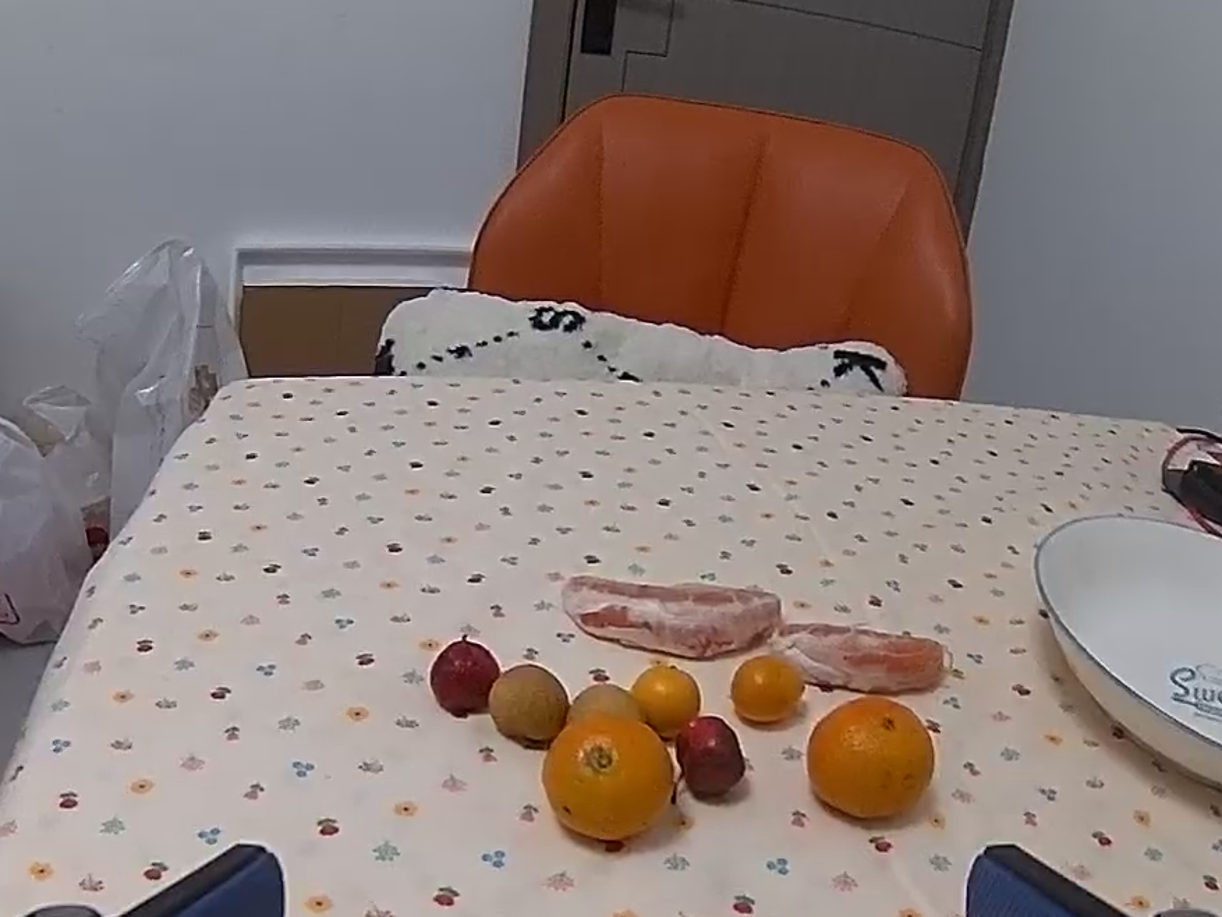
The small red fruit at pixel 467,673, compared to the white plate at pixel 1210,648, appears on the left side in the image.
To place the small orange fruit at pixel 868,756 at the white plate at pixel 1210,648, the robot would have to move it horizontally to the right in the image.
